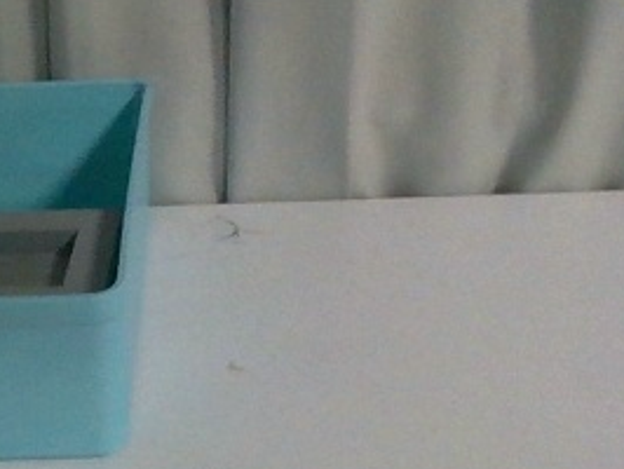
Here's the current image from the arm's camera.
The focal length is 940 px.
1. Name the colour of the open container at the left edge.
Light blue or turquoise
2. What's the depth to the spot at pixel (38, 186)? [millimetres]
604
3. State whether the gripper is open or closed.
The gripper isn't visible in this photo, so I can't tell.
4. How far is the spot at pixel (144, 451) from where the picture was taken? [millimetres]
449
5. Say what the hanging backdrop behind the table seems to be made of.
Fabric, like a curtain
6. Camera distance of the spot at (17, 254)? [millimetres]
454
